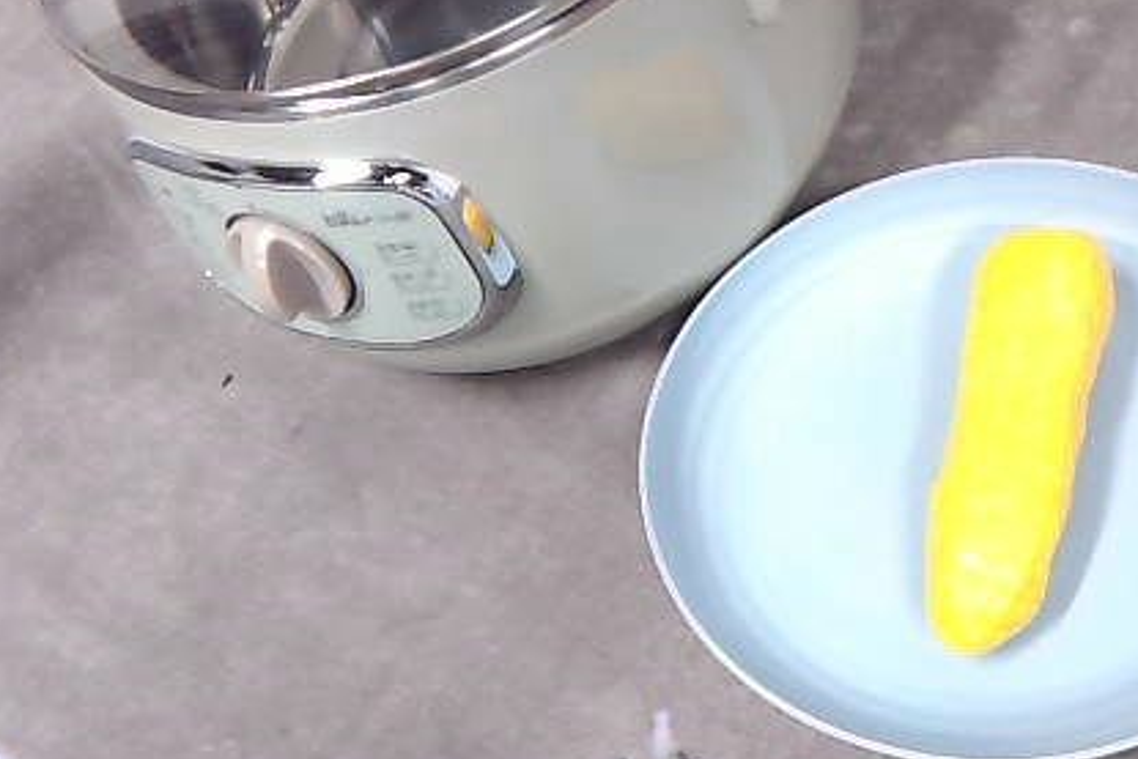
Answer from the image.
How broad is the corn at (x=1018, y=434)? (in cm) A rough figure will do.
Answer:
4 centimetres
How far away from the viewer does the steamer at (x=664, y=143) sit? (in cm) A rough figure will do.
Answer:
35 centimetres
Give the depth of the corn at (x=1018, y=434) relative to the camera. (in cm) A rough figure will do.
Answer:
34 centimetres
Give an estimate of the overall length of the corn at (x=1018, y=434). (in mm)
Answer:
128 millimetres
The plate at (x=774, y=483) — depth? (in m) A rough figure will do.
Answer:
0.38 metres
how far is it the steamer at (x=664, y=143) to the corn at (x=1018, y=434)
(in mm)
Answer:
128 millimetres
